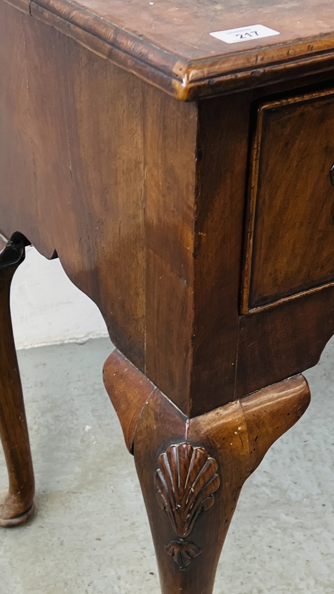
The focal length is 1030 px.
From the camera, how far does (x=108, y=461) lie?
5.59 ft

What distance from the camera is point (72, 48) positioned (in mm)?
934

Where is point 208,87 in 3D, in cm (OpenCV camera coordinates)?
(3, -15, 74)

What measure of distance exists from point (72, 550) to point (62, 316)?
600 mm

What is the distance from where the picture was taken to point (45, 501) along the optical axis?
63.7 inches

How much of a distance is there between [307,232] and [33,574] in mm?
796

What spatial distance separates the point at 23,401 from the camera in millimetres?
1595

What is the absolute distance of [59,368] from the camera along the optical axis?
77.0 inches

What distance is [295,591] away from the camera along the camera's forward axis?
1.45 meters

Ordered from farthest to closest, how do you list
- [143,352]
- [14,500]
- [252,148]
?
[14,500], [143,352], [252,148]

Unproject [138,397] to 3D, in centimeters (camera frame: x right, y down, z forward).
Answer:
(-3, 10, 100)

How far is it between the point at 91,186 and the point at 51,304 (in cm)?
103

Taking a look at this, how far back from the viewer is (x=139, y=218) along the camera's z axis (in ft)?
3.00

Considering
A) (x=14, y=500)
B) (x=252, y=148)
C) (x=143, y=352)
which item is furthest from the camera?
(x=14, y=500)

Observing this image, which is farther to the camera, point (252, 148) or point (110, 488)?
point (110, 488)

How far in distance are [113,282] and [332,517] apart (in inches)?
29.8

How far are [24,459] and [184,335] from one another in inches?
27.5

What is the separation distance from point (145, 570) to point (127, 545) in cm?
6

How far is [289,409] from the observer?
0.99 metres

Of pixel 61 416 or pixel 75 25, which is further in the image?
pixel 61 416

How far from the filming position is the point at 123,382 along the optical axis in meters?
1.02

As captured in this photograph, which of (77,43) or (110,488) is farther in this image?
(110,488)

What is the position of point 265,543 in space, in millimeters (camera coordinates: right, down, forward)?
(148, 371, 1541)
